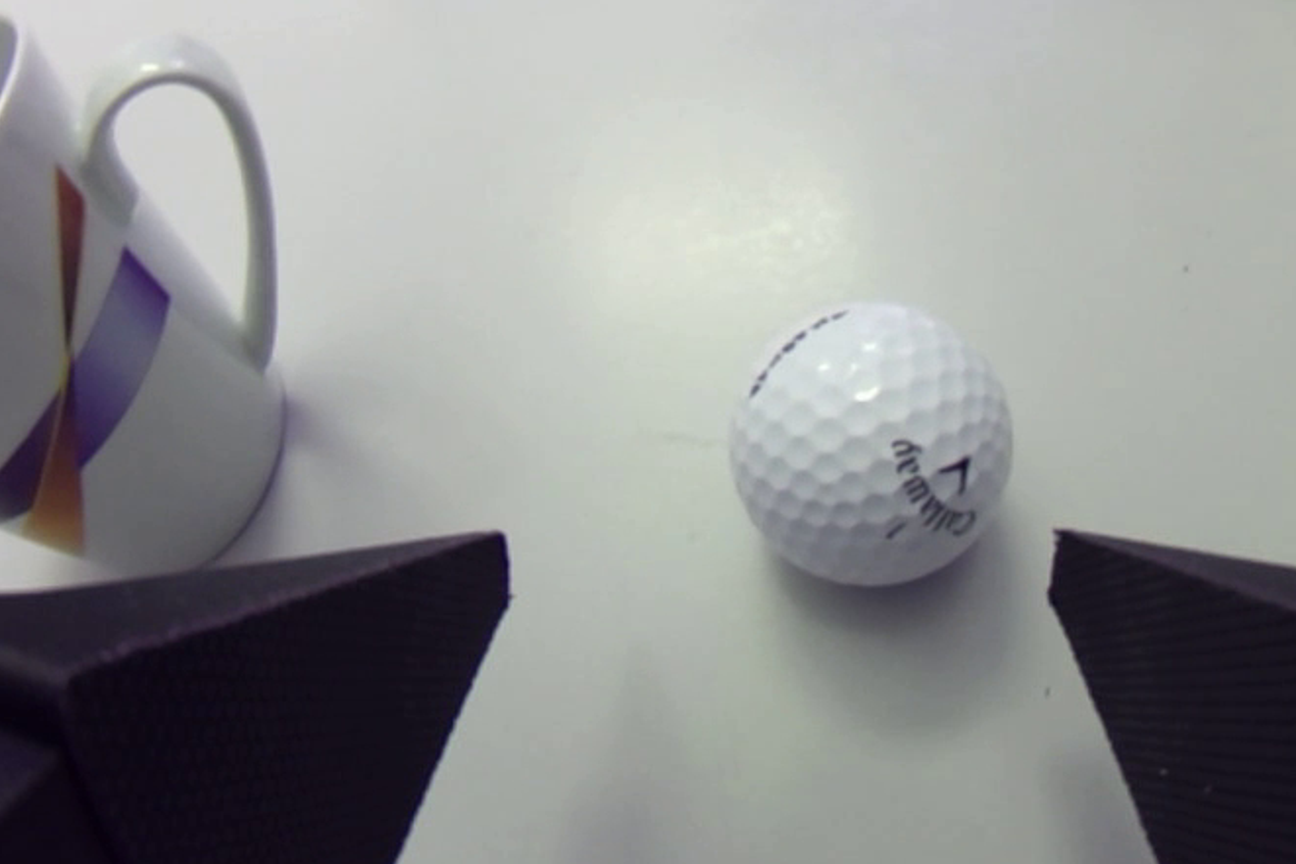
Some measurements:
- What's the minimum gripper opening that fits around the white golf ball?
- approx. 1.6in
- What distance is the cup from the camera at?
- approx. 3.6in
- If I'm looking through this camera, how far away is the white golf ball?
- approx. 4.6in
